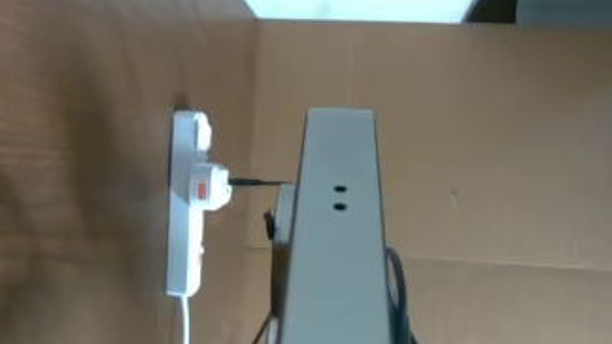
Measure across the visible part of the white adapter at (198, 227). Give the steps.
Actual size: about 20.5 cm
Opposite edges: (197, 290), (202, 115)
Size in the image = sqrt((202 - 197)^2 + (290 - 115)^2) = 175 px
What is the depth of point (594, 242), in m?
1.02
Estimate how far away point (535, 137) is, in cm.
103.0
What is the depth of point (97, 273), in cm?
50.5
